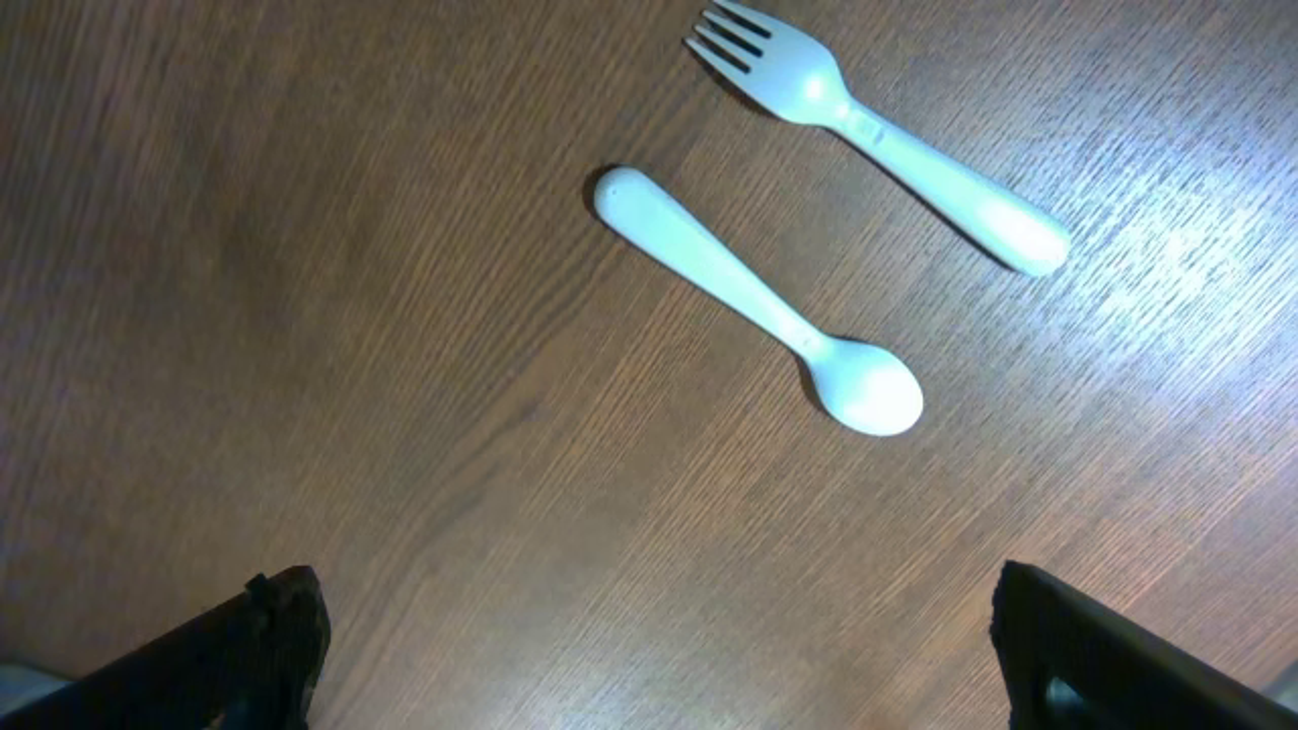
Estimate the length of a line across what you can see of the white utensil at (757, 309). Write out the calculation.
True size ≈ 15.6 cm
Endpoints: (594, 191), (913, 422)
Size in the image = √((913 - 594)² + (422 - 191)²) = 394 px
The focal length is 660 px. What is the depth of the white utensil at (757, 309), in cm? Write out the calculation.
Distance from the camera = focal length × true size / size in the image = 660 × 15.6 / 394 = 26.1 cm
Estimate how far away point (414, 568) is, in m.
0.301
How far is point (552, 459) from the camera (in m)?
0.282
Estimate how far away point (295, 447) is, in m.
0.281
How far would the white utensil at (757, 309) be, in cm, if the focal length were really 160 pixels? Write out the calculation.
Distance from the camera = focal length × true size / size in the image = 160 × 15.6 / 394 = 6.3 cm
